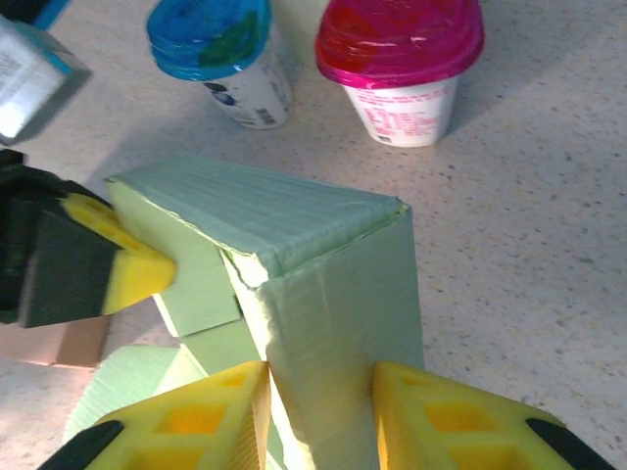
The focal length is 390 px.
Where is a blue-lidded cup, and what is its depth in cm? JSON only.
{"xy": [220, 54], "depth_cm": 26.6}
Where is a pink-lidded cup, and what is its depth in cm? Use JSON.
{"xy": [402, 59], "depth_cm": 21.0}
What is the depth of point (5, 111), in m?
0.145
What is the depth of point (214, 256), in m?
0.206
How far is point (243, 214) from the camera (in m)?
0.097
